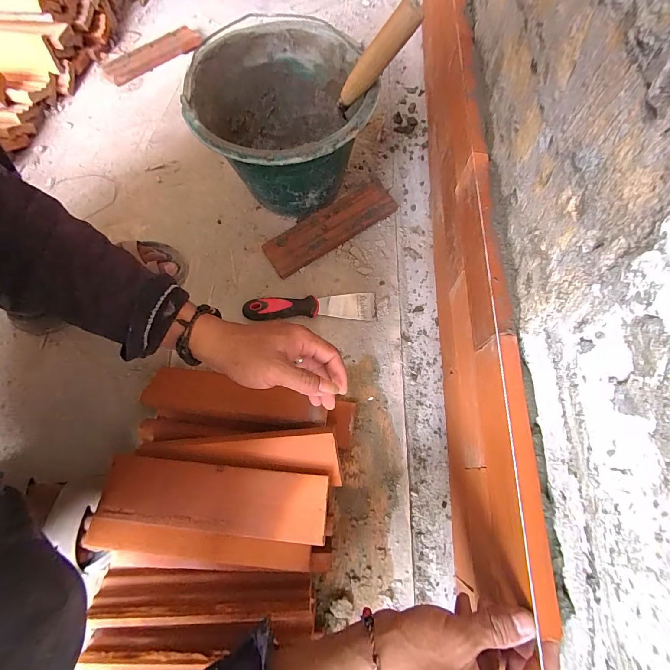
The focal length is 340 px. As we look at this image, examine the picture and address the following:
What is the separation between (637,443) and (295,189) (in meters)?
0.474

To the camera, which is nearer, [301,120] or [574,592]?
[574,592]

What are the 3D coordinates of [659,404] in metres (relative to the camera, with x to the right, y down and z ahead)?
(0.175, 0.037, 0.184)

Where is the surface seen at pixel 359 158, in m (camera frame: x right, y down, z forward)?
(0.045, -0.332, 0.642)

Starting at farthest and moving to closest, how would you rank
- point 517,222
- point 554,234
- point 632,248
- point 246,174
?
point 246,174, point 517,222, point 554,234, point 632,248

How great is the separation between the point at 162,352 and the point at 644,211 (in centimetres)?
53.6

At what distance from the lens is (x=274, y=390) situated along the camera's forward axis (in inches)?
16.79

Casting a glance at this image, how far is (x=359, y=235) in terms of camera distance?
57.1 centimetres

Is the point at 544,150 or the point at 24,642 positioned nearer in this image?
the point at 24,642

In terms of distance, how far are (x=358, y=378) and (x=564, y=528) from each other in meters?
0.281

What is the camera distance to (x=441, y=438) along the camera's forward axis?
464mm

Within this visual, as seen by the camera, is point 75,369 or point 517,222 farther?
point 75,369

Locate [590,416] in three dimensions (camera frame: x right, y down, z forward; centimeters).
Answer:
(17.7, 5.6, 23.6)

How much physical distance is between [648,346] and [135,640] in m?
0.510

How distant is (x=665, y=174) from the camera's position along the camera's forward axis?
0.185 meters

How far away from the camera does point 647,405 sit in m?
0.190

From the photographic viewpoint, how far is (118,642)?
346mm

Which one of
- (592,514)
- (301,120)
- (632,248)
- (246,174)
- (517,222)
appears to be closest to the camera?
(632,248)

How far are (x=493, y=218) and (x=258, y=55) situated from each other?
454 mm

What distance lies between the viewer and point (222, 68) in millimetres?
506

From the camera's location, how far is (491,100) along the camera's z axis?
408 millimetres

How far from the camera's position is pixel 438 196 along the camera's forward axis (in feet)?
1.824

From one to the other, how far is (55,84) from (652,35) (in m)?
0.975
